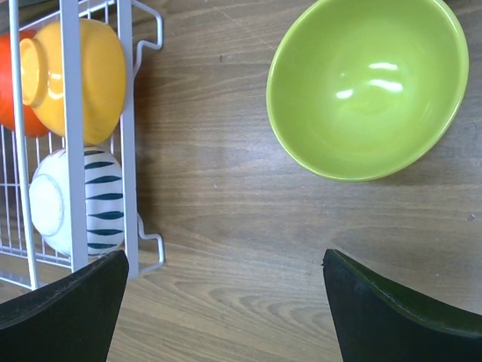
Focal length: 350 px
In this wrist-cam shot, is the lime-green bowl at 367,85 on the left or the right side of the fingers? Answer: The answer is right.
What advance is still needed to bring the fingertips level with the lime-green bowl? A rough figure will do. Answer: Around 13 centimetres forward.
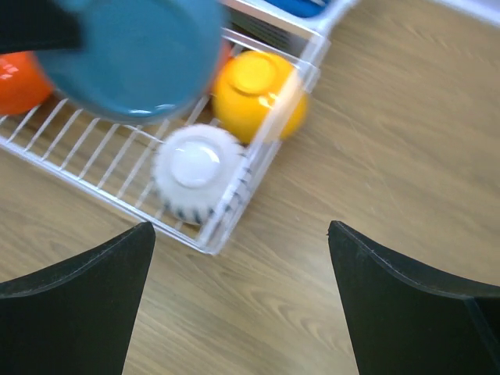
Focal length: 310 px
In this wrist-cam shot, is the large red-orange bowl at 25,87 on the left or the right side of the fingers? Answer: The answer is left.
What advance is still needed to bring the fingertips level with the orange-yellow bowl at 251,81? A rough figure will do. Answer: Around 21 centimetres forward.
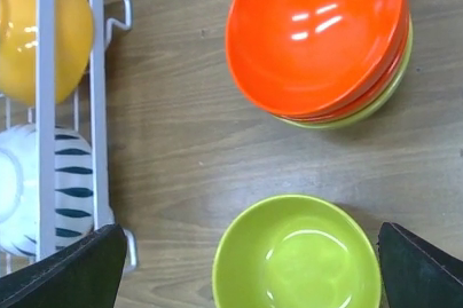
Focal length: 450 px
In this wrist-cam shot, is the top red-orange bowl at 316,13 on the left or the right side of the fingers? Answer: The answer is right.
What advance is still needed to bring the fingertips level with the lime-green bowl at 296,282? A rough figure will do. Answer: Around 7 centimetres forward.
